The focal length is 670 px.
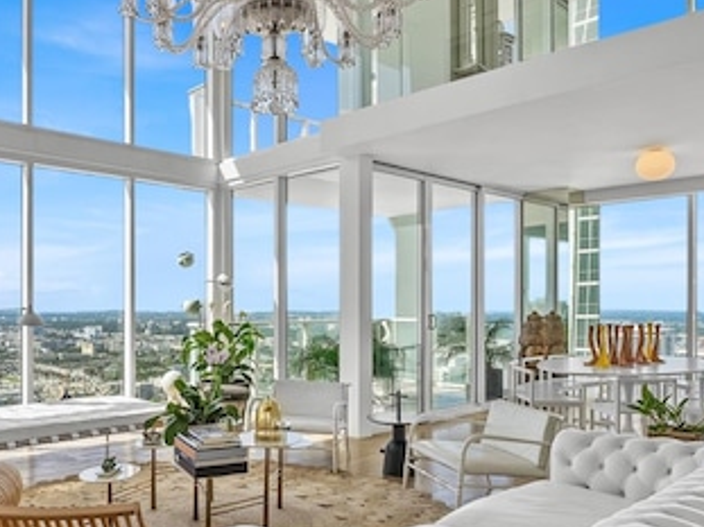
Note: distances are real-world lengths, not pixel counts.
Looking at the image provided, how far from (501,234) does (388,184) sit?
2.28 m

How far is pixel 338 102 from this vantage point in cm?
695

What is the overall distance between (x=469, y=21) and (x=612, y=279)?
4373mm

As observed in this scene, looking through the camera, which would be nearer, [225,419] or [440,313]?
[225,419]

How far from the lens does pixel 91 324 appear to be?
6783 millimetres

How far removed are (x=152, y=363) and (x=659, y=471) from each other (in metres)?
5.55

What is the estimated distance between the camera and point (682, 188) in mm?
8609

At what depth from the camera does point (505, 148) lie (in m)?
6.59

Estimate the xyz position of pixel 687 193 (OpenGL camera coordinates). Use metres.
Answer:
(3.80, 0.78, -8.64)

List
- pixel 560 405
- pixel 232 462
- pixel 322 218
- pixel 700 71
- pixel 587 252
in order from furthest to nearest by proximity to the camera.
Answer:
pixel 587 252
pixel 322 218
pixel 560 405
pixel 700 71
pixel 232 462

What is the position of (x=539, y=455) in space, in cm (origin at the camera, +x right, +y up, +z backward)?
(104, -111, -402)

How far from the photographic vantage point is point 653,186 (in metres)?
8.82

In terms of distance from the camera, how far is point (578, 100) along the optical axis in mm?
5116

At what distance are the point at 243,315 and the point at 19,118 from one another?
328 cm

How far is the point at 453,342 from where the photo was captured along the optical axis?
26.7 feet

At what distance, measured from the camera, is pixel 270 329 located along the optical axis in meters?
7.81

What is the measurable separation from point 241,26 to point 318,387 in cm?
307

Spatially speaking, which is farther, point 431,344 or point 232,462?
point 431,344

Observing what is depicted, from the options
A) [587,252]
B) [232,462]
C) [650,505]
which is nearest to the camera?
[650,505]

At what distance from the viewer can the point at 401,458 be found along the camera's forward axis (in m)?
5.20

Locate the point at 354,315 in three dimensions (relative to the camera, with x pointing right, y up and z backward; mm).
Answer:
(-8, -533, -6788)

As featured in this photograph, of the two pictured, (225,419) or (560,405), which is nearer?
(225,419)

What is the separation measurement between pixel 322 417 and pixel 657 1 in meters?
4.04
